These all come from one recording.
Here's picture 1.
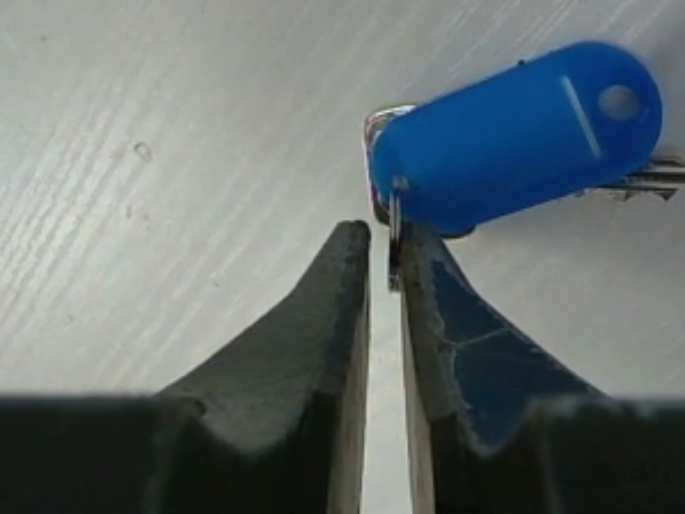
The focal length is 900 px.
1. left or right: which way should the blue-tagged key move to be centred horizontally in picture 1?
Left.
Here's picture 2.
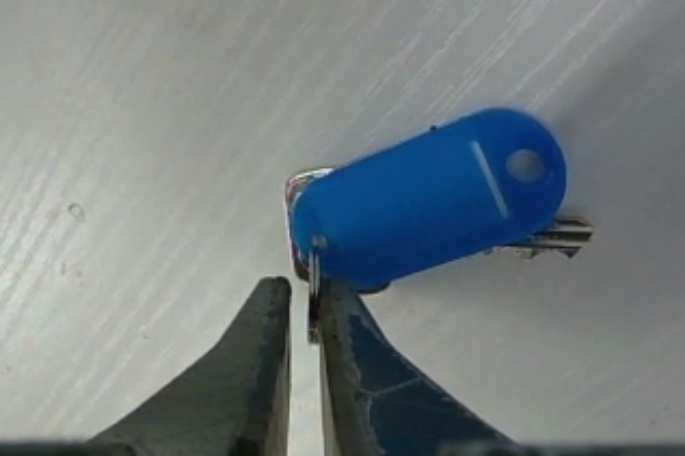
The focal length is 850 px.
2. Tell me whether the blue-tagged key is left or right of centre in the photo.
Right.
